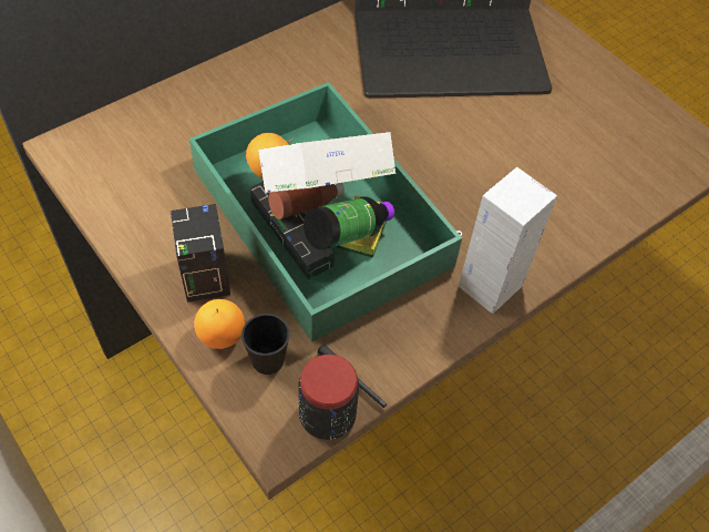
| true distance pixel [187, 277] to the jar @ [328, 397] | 0.290 m. |
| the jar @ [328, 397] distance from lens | 1.038 m. |
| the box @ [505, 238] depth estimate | 1.108 m. |
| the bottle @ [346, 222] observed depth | 1.190 m. |
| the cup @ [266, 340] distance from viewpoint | 1.183 m. |
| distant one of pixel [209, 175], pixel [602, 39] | Pixel [602, 39]. |
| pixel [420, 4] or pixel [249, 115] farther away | Pixel [420, 4]. |
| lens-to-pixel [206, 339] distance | 1.153 m. |
